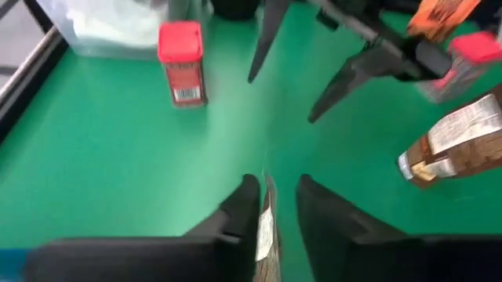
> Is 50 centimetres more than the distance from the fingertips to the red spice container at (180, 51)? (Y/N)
Y.
